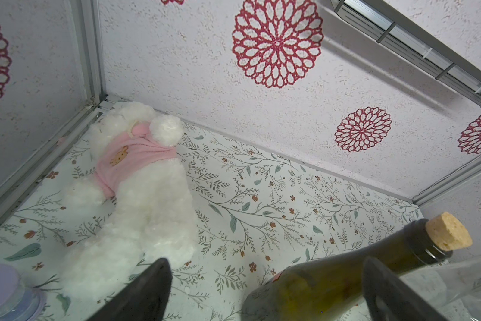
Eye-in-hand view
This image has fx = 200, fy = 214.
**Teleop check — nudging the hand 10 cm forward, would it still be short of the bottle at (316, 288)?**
No.

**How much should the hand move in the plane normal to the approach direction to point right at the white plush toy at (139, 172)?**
It's 0.203 m left and 0.081 m down.

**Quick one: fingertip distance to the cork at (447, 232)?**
It measures 0.122 m.

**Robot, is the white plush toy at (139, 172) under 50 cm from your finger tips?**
Yes.

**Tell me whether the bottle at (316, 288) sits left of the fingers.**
No.

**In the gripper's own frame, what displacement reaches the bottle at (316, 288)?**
It's 0.050 m right, 0.129 m down and 0.067 m forward in the gripper's frame.

